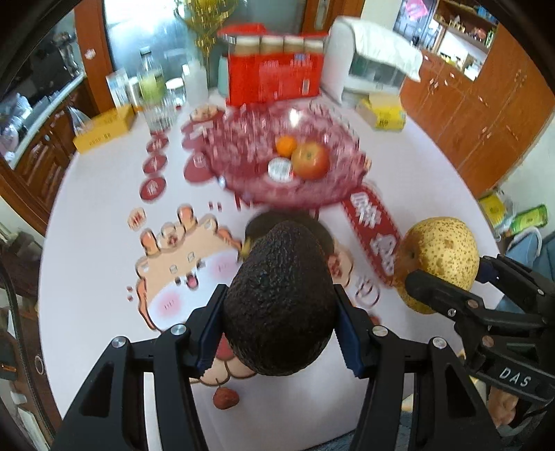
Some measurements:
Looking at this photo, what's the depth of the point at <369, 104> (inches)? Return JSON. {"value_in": 19.4}
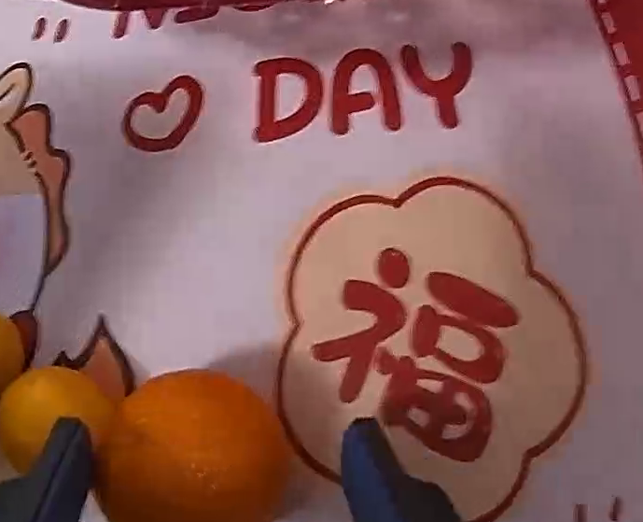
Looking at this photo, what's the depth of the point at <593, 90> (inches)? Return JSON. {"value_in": 6.2}
